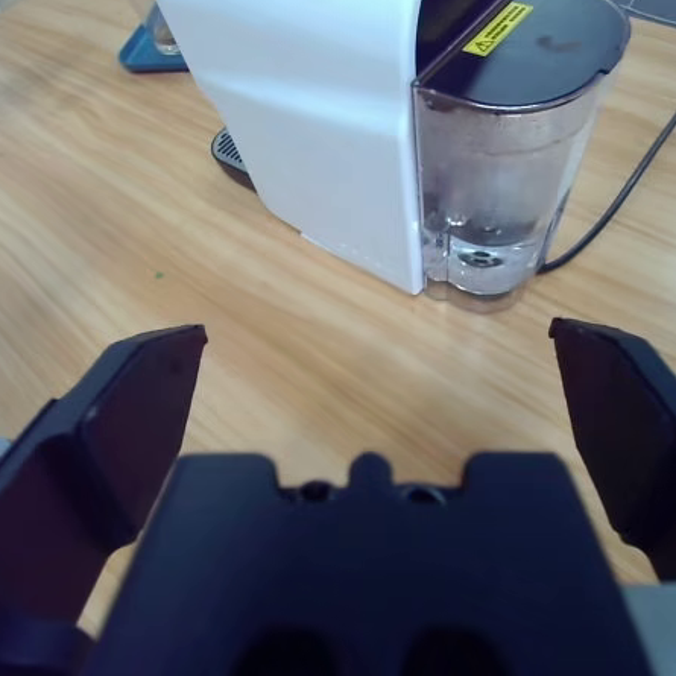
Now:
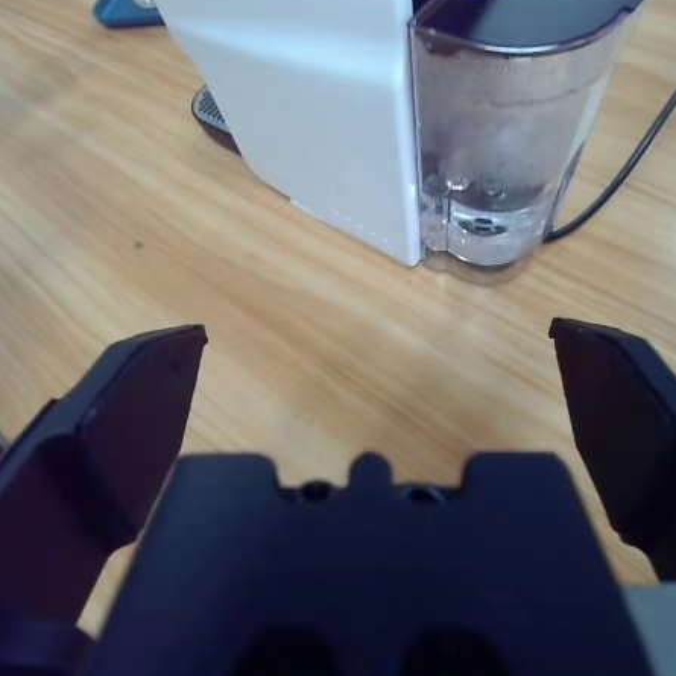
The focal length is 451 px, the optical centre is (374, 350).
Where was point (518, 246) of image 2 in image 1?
[513, 277]
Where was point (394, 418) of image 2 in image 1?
[397, 438]
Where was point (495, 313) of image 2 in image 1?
[493, 339]
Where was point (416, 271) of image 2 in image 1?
[419, 299]
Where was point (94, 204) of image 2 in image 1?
[117, 236]
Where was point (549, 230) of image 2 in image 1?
[542, 262]
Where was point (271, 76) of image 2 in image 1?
[287, 125]
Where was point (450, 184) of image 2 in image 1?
[449, 220]
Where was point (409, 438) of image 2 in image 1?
[412, 457]
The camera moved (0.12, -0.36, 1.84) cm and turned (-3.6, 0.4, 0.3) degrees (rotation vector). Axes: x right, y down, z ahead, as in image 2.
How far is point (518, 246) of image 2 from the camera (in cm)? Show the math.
In image 1: (513, 277)
Lens distortion: small
Corrected for the turn = (513, 277) rotated by (3.6, -0.4, -0.3) degrees = (511, 247)
Parallax in x = 511 - 518 = -7 px, too small to triangulate
Estimated depth ≈ 28.2 cm
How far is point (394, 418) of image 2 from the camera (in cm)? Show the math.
In image 1: (397, 438)
Lens distortion: small
Corrected for the turn = (397, 438) rotated by (3.6, -0.4, -0.3) degrees = (394, 409)
Parallax in y = 409 - 418 = -9 px, too small to triangulate
Estimated depth ≈ 28.4 cm
